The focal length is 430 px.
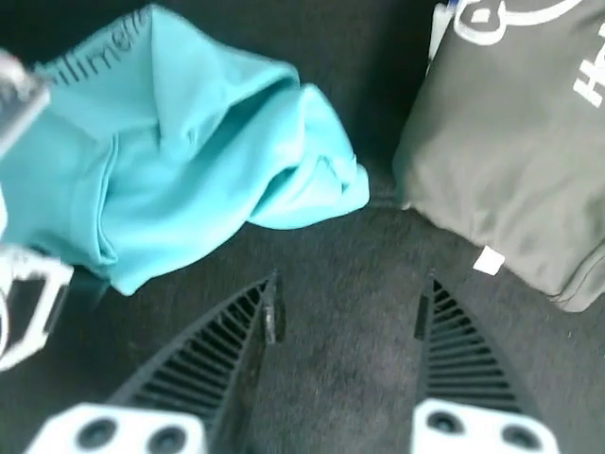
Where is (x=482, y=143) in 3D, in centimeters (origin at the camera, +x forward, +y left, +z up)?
(22.6, -9.7, 4.1)

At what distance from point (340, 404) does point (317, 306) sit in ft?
0.226

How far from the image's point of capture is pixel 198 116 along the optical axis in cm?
25.1

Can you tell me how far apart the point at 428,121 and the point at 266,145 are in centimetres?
9.0

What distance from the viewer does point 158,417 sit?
75 millimetres

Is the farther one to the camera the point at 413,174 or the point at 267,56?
the point at 267,56

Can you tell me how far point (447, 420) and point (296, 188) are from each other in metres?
0.186

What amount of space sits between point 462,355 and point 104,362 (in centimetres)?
26.6

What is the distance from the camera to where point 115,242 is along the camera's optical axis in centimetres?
26.1

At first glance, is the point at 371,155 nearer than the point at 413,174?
No

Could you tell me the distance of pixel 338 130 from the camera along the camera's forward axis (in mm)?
262

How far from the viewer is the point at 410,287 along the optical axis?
11.59 inches

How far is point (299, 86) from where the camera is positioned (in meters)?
0.276

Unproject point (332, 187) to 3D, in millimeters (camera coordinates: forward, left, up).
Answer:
(265, -22, 21)

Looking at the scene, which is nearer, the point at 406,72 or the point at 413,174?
the point at 413,174

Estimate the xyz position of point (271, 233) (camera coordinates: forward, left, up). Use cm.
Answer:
(29.2, 1.8, -0.8)

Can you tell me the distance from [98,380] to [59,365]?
0.029 m

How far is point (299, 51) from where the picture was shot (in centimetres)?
29.1

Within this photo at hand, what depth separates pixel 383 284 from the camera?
29.4 centimetres

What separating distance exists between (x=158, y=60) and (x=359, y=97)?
13.0 centimetres

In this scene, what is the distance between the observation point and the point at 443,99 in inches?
9.14
